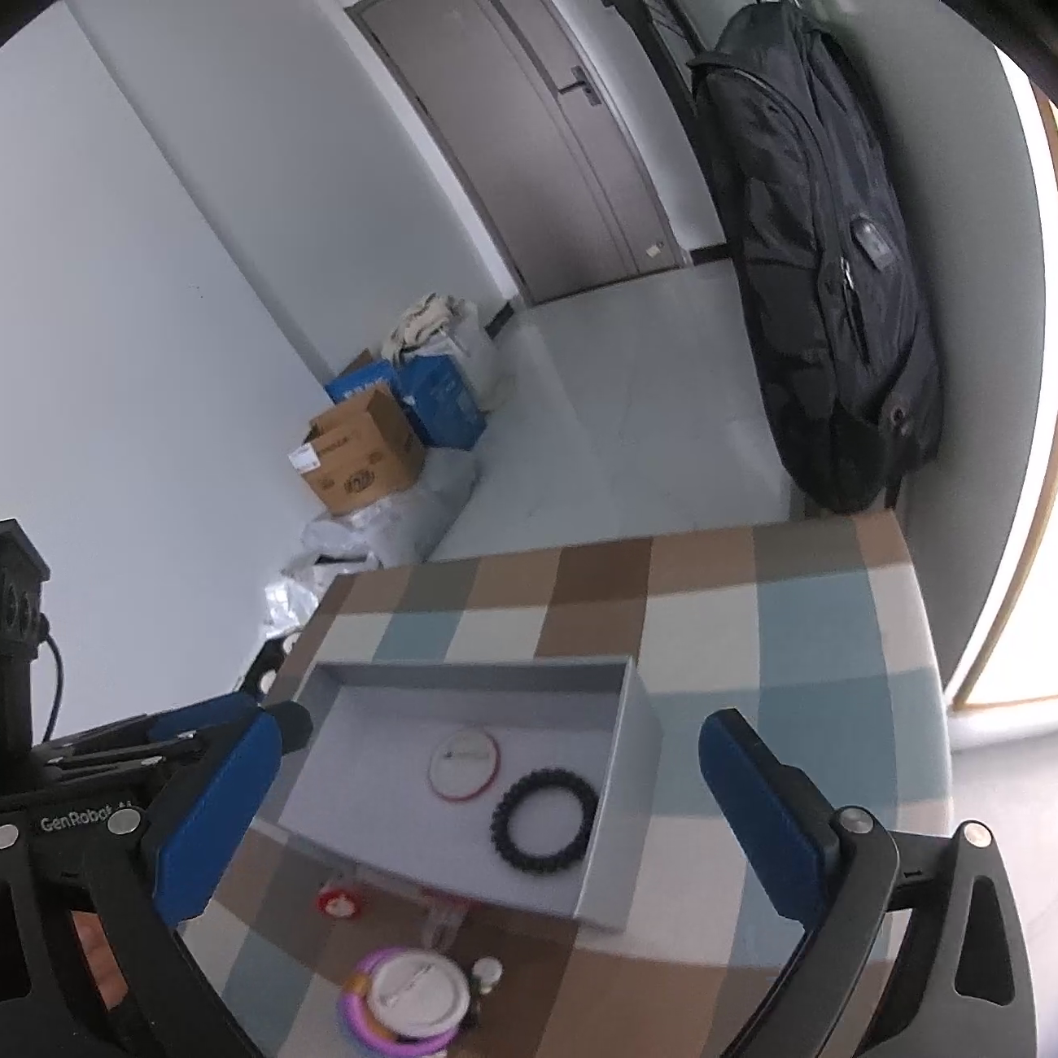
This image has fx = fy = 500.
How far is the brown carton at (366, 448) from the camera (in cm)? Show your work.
True size ≈ 29.1 cm
Opposite edges: (308, 483), (409, 424)
Size in pixels = √((409 - 308)² + (483 - 424)²) = 117 px
Depth = focal length × true size / size in pixels = 500 × 29.1 / 117 = 124.4 cm
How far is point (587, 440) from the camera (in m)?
1.22
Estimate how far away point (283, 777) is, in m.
0.24
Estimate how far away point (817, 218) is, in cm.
21.4
